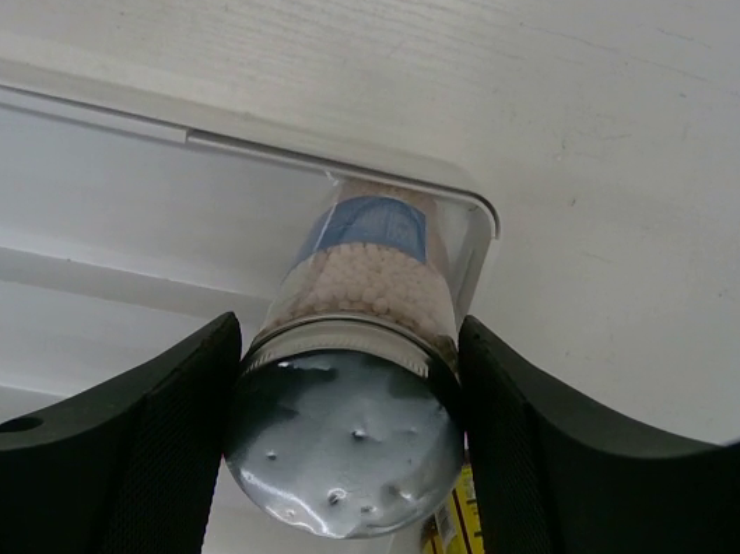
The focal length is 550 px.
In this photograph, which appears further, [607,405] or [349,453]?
[607,405]

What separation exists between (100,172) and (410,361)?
0.645 ft

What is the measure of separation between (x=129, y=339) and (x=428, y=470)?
0.688ft

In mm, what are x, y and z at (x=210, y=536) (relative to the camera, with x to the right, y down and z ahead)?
(-97, 158, 334)

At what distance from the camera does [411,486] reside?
0.403 feet

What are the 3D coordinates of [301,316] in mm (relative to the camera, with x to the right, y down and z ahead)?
(-16, 9, 130)

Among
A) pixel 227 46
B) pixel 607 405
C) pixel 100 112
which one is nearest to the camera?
pixel 100 112

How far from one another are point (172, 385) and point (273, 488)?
40 mm

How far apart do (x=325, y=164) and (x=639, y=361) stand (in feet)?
0.69

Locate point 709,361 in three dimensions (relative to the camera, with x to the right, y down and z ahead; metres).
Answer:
(0.190, 0.047, 0.304)

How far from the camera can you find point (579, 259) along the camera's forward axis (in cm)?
27.9

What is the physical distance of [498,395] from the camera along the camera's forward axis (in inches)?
4.03

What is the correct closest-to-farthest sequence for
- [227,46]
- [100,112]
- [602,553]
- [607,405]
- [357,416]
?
[602,553]
[357,416]
[100,112]
[227,46]
[607,405]

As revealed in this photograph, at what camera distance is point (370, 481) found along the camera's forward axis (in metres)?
0.12

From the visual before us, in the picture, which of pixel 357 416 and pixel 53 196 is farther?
pixel 53 196

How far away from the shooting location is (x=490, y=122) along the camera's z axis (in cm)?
25.3

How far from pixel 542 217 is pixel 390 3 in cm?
12.3

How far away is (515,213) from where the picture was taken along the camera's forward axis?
26.9cm

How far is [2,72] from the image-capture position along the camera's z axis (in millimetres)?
231

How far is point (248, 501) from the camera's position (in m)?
0.33

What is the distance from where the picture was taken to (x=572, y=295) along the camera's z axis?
0.940 feet

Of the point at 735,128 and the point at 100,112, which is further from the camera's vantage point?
the point at 735,128

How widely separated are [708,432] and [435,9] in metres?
0.28
